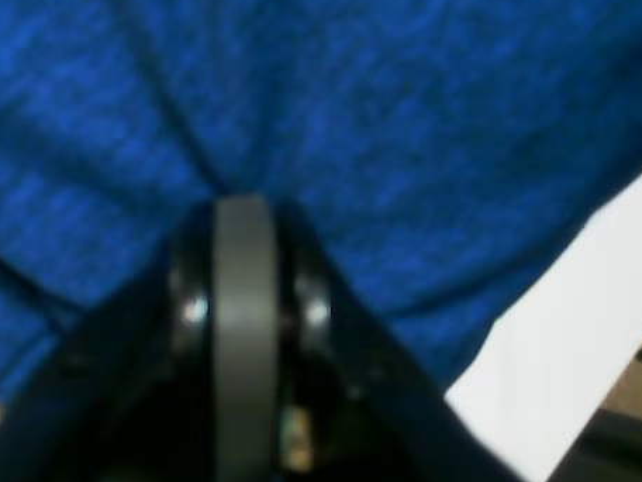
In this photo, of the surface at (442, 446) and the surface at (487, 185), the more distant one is the surface at (487, 185).
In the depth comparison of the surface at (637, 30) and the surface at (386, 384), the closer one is the surface at (386, 384).
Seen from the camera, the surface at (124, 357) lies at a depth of 8.6 centimeters.
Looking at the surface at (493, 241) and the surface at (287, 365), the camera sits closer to the surface at (287, 365).
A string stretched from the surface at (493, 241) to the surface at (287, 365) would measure 6.0 centimeters.
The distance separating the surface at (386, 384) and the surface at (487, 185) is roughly 6.9 centimeters.
